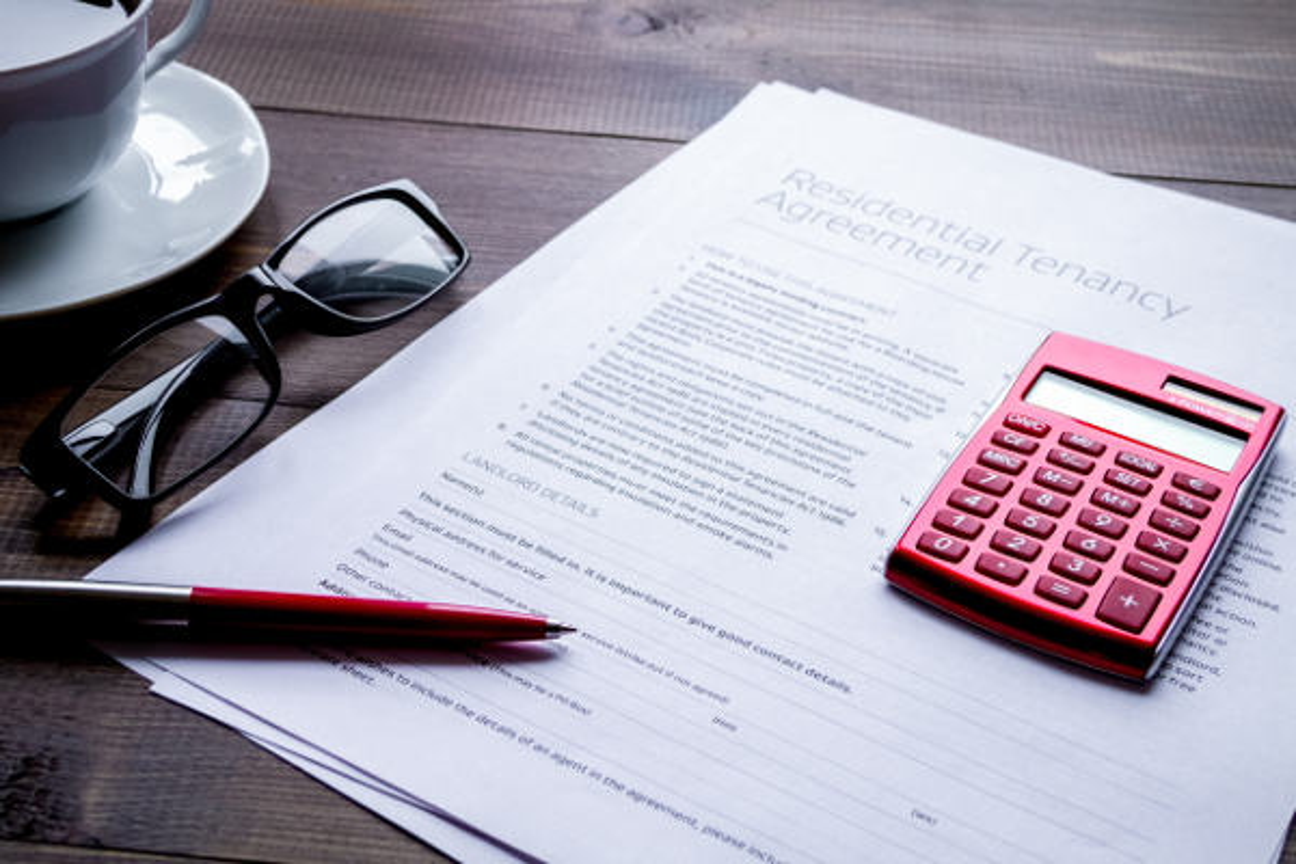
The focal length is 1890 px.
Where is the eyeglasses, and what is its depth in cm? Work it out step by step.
Location: (232, 348)
Endpoints: (42, 487), (435, 210)
Size in pixels = √((435 − 42)² + (487 − 210)²) = 481 px
Physical size ≈ 12.8 cm
Depth = focal length × physical size ÷ size in pixels = 1890 × 12.8 ÷ 481 = 50.3 cm
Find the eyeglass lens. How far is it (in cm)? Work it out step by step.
Location: (169, 407)
Endpoints: (85, 461), (251, 351)
Size in pixels = √((251 − 85)² + (461 − 351)²) = 199 px
Physical size ≈ 5.2 cm
Depth = focal length × physical size ÷ size in pixels = 1890 × 5.2 ÷ 199 = 49.4 cm
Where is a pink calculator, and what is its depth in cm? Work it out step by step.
Location: (1089, 506)
Endpoints: (938, 605), (1258, 398)
Size in pixels = √((1258 − 938)² + (605 − 398)²) = 381 px
Physical size ≈ 9.3 cm
Depth = focal length × physical size ÷ size in pixels = 1890 × 9.3 ÷ 381 = 46.1 cm
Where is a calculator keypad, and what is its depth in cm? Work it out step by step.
Location: (1072, 519)
Endpoints: (947, 497), (1193, 543)
Size in pixels = √((1193 − 947)² + (543 − 497)²) = 250 px
Physical size ≈ 6.1 cm
Depth = focal length × physical size ÷ size in pixels = 1890 × 6.1 ÷ 250 = 46.1 cm
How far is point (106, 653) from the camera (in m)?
0.436
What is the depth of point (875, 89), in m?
0.636
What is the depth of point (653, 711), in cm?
42.5
